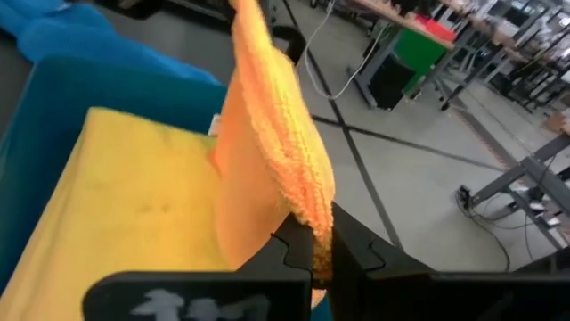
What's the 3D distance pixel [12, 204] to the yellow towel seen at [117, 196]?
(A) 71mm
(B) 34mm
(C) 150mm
A
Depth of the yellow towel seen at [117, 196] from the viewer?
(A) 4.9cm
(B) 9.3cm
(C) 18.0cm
C
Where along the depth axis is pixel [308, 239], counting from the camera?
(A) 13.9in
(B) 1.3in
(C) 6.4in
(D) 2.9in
D
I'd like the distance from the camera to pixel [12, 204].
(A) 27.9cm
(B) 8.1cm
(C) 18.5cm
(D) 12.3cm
C
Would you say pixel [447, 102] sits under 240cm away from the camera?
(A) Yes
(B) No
B
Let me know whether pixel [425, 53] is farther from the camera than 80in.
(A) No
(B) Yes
B
